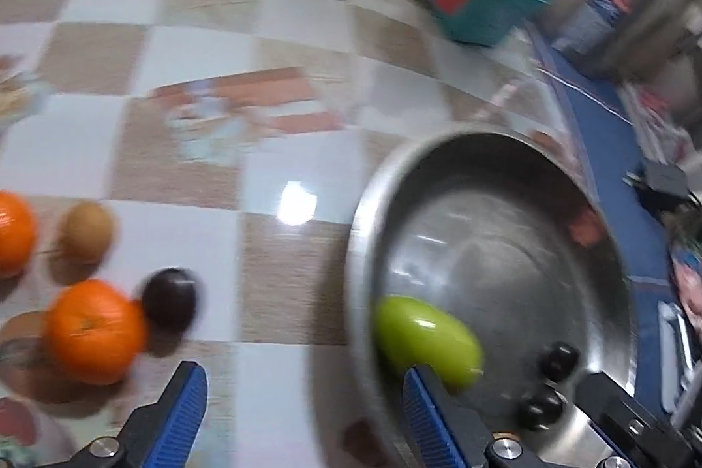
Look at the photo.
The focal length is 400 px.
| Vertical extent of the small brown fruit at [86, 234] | 2.0 cm |
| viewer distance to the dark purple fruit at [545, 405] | 18.7 cm |
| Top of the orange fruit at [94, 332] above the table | 3.3 cm |
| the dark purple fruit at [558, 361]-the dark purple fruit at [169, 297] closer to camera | the dark purple fruit at [169, 297] |
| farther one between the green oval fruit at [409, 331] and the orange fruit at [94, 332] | the green oval fruit |
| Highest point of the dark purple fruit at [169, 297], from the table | 1.9 cm |
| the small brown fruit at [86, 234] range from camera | 14.7 cm |
